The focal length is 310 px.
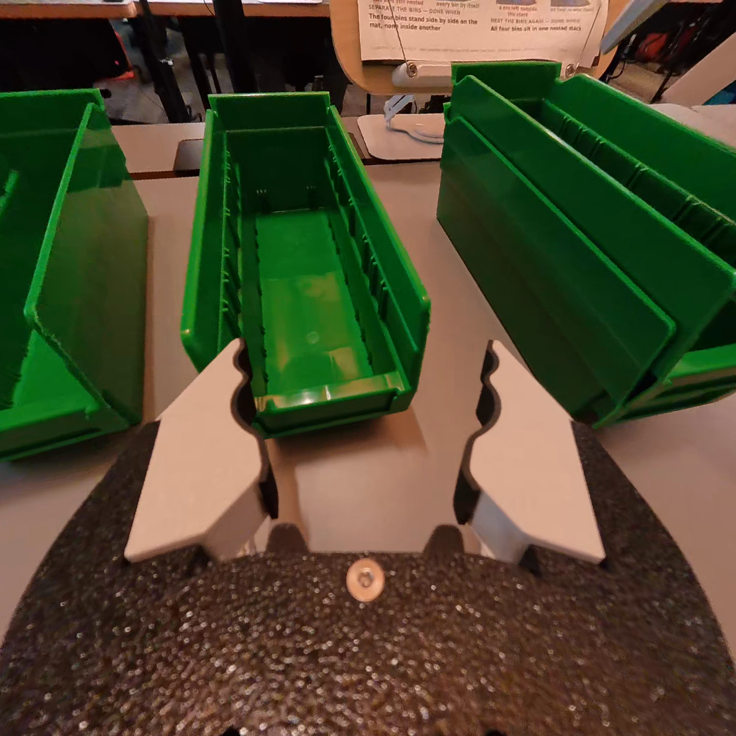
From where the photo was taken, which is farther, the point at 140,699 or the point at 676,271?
the point at 676,271

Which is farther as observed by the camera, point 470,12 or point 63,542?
point 470,12

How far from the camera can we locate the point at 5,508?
0.17 m

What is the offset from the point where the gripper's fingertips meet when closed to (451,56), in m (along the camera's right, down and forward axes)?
(0.089, -0.318, 0.176)

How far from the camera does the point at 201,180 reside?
0.616 ft

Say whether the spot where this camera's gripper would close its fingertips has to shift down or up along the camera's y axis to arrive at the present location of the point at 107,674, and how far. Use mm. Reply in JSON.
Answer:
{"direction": "down", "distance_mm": 55}

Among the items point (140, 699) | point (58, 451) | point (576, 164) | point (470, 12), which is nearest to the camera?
point (140, 699)

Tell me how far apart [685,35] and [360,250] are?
5.68 m

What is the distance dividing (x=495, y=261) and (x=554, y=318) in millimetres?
82

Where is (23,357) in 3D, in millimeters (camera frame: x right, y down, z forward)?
(-253, -8, 227)

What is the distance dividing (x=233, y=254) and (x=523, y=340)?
223 mm

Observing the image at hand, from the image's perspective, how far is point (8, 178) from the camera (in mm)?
270

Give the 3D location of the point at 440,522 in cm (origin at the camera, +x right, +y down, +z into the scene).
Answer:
(4.2, 9.0, 17.9)

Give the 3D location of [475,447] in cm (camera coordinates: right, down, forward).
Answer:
(2.7, 2.0, 7.8)

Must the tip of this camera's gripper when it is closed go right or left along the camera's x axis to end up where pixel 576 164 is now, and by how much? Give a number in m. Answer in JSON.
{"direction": "right", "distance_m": 0.112}

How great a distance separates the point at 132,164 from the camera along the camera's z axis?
1.323ft

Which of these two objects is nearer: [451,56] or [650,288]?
[650,288]

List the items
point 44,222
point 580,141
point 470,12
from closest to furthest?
point 580,141, point 44,222, point 470,12

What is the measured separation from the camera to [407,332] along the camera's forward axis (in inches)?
6.12

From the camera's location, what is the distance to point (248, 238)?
0.924 ft

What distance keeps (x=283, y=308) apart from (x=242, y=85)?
0.66 metres

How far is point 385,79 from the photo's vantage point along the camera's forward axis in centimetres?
33.7

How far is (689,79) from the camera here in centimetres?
225.3

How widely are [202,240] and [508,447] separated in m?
0.17

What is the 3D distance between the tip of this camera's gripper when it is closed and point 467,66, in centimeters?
27.7

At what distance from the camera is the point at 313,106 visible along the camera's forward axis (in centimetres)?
28.8

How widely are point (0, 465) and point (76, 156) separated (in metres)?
0.20
